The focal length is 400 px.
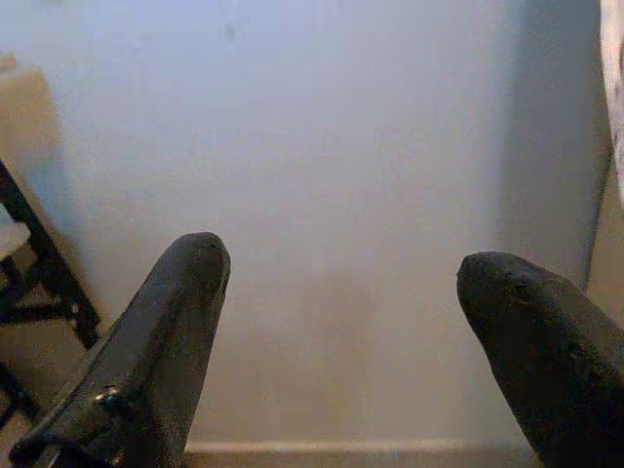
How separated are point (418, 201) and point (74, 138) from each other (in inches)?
17.11

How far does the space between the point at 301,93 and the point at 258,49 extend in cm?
6.3

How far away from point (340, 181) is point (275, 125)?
0.103 metres

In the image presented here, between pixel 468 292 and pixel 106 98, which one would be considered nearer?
pixel 468 292

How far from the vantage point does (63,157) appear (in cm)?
50.7

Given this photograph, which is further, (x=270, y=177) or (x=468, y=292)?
(x=270, y=177)

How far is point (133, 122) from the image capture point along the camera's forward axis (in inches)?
18.64

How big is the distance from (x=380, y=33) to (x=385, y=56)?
0.072 feet

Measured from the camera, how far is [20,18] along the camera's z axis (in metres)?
0.422

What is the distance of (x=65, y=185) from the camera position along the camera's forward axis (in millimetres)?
531

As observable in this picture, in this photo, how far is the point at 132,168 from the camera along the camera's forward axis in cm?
50.6

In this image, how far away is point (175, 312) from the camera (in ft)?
0.225

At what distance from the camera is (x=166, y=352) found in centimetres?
6.3

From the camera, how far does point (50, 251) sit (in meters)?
0.531

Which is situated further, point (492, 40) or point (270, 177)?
point (270, 177)

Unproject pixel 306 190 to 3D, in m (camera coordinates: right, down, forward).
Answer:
(-0.006, -0.052, 0.496)

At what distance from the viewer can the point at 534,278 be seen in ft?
0.258

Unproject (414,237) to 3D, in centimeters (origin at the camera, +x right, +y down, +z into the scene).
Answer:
(13.3, 0.7, 51.2)

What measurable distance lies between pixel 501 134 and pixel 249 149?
287 millimetres

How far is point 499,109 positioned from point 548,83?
49 mm

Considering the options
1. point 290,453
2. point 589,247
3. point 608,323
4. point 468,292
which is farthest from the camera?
point 290,453

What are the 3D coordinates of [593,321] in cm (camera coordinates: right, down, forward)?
(4.8, 1.5, 6.7)

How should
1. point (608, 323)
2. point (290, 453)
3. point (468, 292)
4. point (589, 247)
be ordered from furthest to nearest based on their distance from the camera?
point (290, 453)
point (589, 247)
point (468, 292)
point (608, 323)
